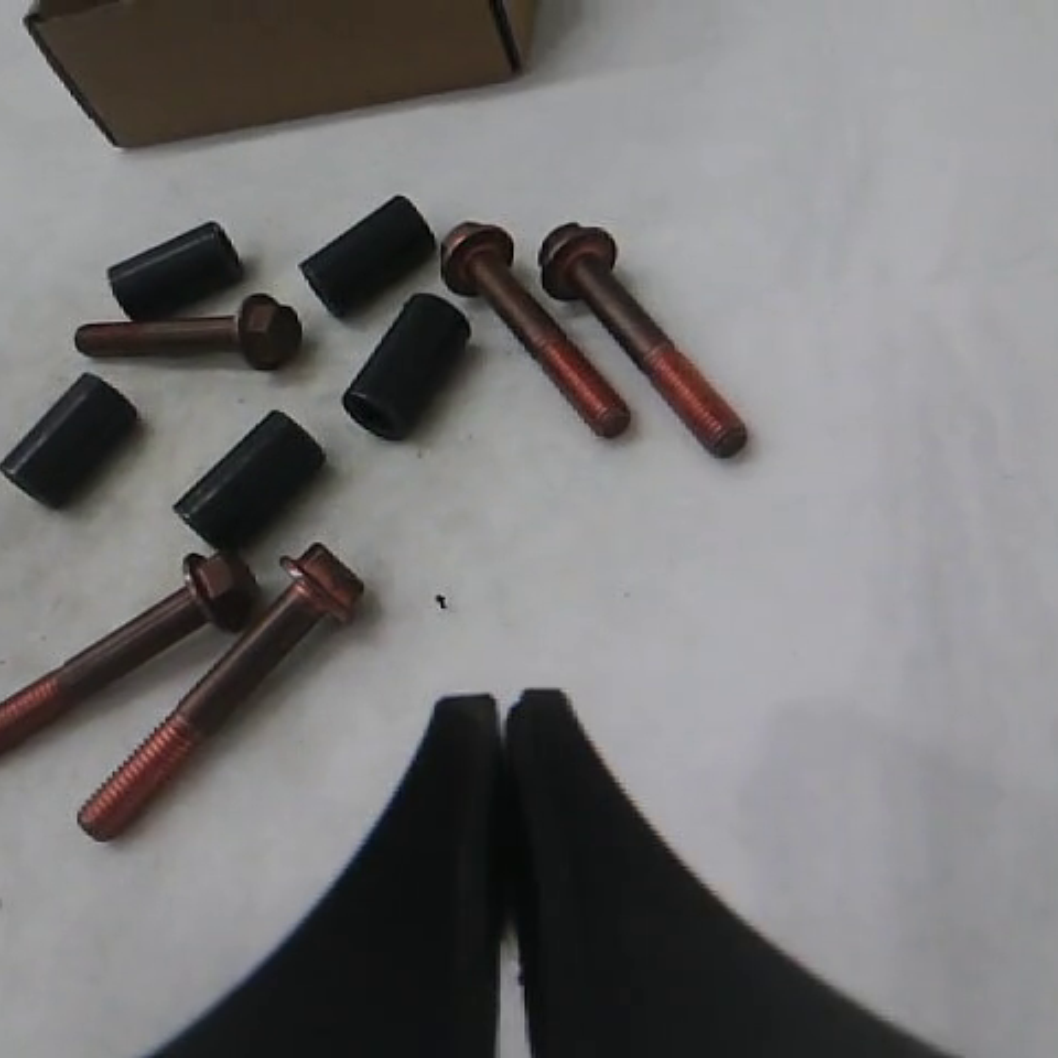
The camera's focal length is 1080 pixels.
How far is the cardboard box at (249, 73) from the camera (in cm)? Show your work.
True size ~ 14.7 cm
Opposite edges: (58, 73), (512, 73)
Apparent size = 512 - 58 = 454 px
Distance = focal length * true size / apparent size = 1080 * 14.7 / 454 = 35.0 cm
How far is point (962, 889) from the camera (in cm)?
16.6
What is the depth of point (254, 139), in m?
0.35
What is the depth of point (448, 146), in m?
0.31
